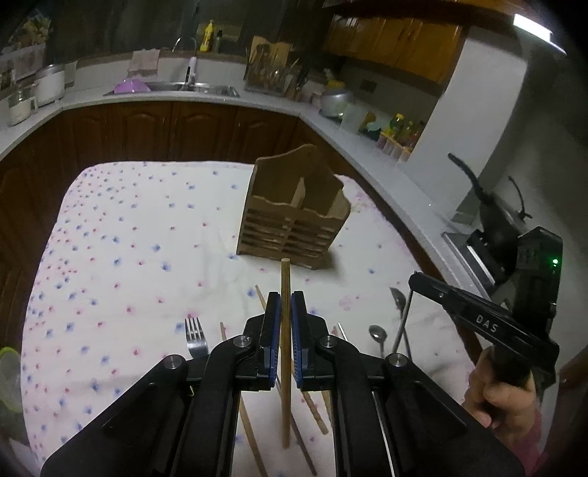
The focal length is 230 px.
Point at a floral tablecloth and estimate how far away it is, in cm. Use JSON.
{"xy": [128, 257], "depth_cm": 29.3}
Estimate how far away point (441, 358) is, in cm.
31.5
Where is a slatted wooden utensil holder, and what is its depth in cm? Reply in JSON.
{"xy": [294, 219], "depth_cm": 32.1}
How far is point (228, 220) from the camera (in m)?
0.42
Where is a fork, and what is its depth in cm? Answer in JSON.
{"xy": [194, 336], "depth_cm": 25.0}
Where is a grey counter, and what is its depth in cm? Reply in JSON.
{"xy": [386, 176], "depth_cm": 75.2}
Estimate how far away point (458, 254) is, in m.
0.50
